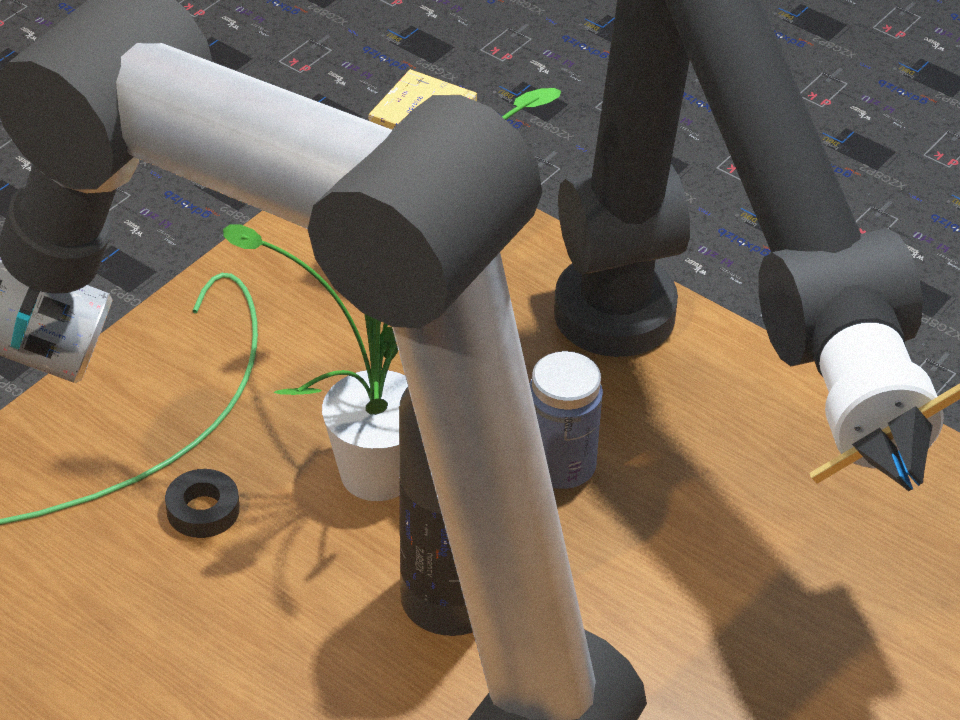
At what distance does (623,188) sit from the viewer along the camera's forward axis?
6.568 feet

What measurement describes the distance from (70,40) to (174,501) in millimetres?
588

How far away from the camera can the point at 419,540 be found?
1822 millimetres

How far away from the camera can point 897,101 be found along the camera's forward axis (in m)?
3.429

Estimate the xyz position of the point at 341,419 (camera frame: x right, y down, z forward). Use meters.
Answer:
(-0.120, 0.052, 1.953)

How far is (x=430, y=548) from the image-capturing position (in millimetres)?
1821

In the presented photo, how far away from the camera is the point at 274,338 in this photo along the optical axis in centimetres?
214.1

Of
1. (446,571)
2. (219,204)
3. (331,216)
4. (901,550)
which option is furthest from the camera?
(219,204)

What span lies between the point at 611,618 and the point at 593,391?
0.638ft

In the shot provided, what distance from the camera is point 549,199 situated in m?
3.254

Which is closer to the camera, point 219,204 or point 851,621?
point 851,621

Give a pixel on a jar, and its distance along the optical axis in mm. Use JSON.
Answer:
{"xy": [568, 415], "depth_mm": 1941}

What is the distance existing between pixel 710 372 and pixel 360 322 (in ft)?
1.105

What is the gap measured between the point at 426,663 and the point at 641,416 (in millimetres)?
345

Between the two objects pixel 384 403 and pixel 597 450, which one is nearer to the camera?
pixel 384 403

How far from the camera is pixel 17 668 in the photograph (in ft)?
6.112

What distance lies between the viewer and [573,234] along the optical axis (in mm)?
2076

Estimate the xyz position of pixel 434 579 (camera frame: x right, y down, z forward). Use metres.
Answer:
(-0.037, 0.180, 1.847)
